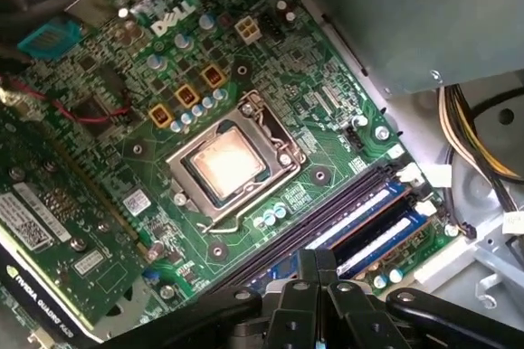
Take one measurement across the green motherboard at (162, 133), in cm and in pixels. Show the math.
Real span ≈ 17.5 cm
Opposite edges: (15, 240), (316, 22)
Span in pixels = sqrt((316 - 15)^2 + (240 - 22)^2) = 372 px
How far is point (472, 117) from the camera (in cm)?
21.3
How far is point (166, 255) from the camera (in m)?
0.21
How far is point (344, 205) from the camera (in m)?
0.20
